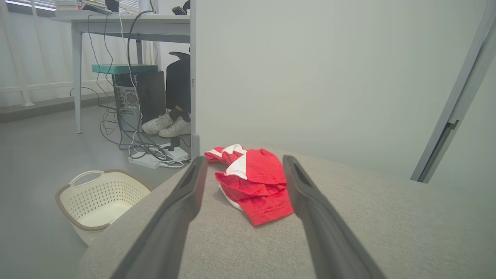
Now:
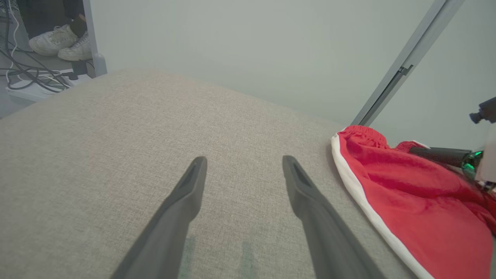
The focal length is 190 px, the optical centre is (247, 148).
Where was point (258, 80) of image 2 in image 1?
[315, 144]
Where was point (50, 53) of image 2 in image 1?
[154, 133]
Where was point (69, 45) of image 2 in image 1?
[166, 126]
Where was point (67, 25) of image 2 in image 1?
[167, 113]
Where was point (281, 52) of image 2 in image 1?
[333, 122]
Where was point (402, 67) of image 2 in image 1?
[448, 123]
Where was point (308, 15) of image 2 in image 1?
[352, 94]
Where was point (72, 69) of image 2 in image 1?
[170, 144]
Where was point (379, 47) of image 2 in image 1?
[420, 109]
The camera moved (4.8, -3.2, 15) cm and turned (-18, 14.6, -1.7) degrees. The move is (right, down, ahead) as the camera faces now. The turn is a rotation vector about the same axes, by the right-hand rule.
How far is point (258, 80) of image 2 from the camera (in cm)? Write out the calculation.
In image 1: (315, 144)
Lens distortion: small
With the camera's turn undone = (315, 144) rotated by (18, -14.6, 1.7) degrees = (267, 85)
Disparity in x = 267 - 258 = 9 px, too small to triangulate
Estimated depth ≈ 64.8 cm
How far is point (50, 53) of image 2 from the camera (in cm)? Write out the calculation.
In image 1: (154, 133)
Lens distortion: too large to triangulate
Estimated depth ≈ 102.2 cm
